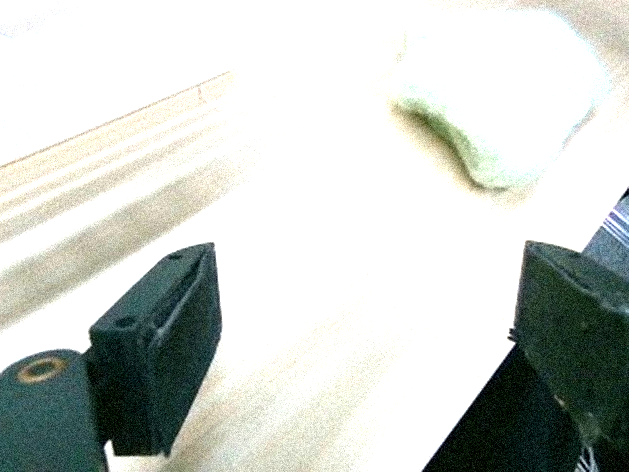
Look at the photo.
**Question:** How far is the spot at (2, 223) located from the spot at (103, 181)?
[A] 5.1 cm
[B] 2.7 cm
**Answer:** [B]

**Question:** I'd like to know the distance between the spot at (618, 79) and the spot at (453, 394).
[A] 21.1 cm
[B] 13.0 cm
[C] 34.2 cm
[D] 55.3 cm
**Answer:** [A]

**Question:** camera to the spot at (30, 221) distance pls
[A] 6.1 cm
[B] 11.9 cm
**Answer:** [B]

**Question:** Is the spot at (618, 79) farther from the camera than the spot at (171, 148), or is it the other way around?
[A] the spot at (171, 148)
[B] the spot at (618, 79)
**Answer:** [B]

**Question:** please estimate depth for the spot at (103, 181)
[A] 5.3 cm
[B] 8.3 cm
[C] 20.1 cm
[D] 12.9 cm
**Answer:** [D]

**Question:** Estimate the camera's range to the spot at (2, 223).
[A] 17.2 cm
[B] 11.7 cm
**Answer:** [B]

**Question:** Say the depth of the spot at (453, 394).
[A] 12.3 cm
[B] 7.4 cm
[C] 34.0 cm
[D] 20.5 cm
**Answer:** [A]

